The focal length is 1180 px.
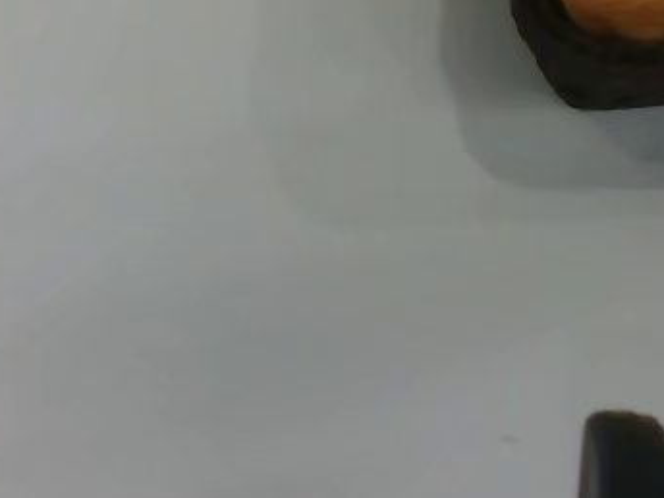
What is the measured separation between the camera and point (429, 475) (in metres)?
0.48

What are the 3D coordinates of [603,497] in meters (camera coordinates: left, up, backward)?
(-0.024, -0.022, -0.106)

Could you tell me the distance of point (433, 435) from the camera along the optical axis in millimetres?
484

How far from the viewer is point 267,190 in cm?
52.9

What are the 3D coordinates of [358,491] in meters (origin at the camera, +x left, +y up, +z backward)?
(-0.011, -0.097, -0.475)

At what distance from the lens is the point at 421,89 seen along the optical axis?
1.809 ft

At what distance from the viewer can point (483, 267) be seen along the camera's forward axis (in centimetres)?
51.4

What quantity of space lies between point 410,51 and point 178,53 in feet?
0.36

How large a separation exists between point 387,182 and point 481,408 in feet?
0.37

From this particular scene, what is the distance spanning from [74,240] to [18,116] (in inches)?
2.70

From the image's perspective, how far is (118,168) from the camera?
0.53 m

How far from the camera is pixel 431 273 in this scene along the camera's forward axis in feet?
1.68

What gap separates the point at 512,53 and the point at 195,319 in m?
0.20

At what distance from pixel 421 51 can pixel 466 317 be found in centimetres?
13.7

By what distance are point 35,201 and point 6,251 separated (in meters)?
0.03

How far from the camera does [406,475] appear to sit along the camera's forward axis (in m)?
0.48

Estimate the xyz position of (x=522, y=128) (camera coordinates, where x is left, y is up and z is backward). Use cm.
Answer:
(-8.8, 5.6, -54.3)

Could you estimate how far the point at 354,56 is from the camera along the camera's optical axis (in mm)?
559
